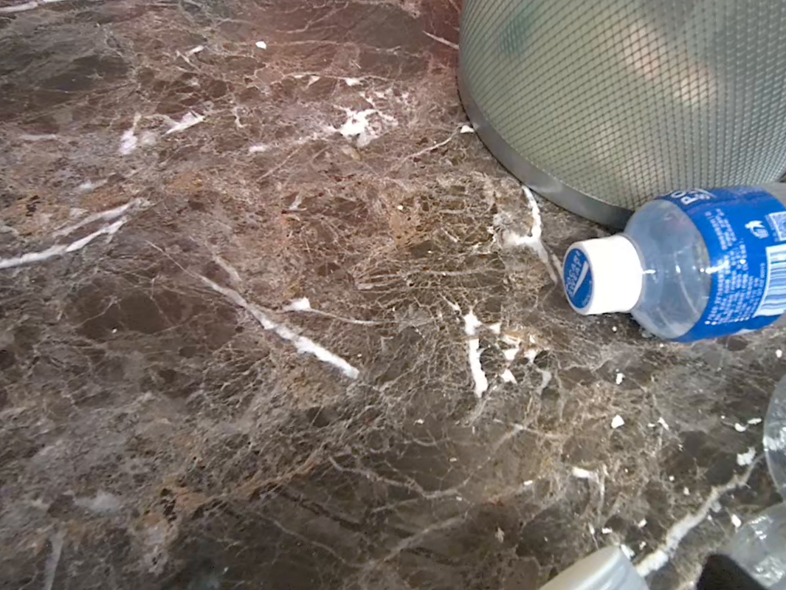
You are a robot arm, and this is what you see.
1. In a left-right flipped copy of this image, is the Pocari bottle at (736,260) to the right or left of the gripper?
left
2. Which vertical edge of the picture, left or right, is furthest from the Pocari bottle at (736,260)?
left
